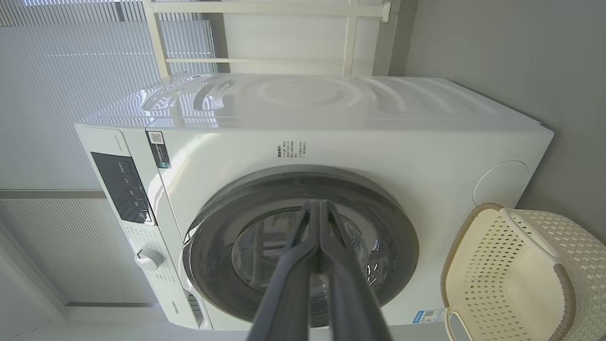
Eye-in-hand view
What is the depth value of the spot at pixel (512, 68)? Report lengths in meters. 0.501 meters
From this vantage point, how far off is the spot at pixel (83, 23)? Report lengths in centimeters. 102.8 centimeters
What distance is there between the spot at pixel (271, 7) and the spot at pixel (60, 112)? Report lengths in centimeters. 111.6 centimeters
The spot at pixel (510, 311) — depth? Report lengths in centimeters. 48.0 centimeters
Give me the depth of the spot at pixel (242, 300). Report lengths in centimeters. 58.3 centimeters
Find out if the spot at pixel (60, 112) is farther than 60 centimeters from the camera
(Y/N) Y
